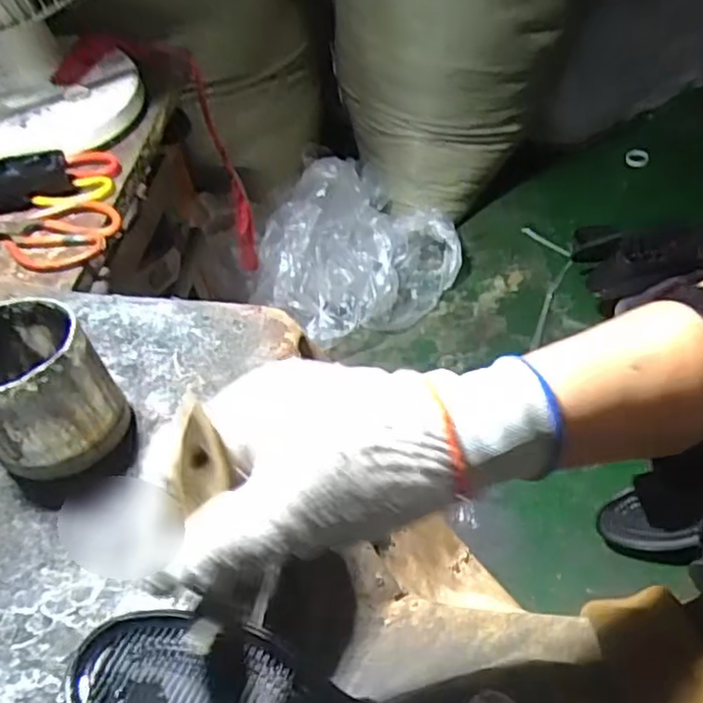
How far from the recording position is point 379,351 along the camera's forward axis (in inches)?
53.01

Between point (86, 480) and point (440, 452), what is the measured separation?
1.011ft

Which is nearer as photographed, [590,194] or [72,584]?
[72,584]

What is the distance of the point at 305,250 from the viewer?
1.29 meters

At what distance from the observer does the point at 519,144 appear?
5.057ft

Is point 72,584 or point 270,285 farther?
point 270,285

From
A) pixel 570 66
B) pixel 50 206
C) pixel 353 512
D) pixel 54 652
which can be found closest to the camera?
pixel 353 512

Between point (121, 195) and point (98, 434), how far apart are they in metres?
0.44

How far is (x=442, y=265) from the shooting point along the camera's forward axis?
1454 mm

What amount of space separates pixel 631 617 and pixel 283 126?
1.37 m

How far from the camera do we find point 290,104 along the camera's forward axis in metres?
1.52

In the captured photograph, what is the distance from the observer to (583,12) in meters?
1.46

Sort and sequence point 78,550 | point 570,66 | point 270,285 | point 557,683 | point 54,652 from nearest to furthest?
1. point 557,683
2. point 54,652
3. point 78,550
4. point 270,285
5. point 570,66

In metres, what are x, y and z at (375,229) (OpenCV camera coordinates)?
(0.058, -0.246, 1.420)

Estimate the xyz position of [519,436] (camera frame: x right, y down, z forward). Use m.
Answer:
(0.068, 0.034, 0.257)

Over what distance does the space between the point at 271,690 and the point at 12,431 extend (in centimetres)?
23.6

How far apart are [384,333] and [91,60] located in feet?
2.11

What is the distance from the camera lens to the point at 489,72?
1347 mm

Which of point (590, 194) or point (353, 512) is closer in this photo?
point (353, 512)

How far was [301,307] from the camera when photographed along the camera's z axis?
1.32m

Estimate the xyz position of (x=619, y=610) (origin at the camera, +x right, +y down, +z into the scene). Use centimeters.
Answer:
(16.3, 15.7, 36.4)

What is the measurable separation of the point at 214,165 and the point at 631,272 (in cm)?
83.6

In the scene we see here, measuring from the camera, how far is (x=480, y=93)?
1386mm
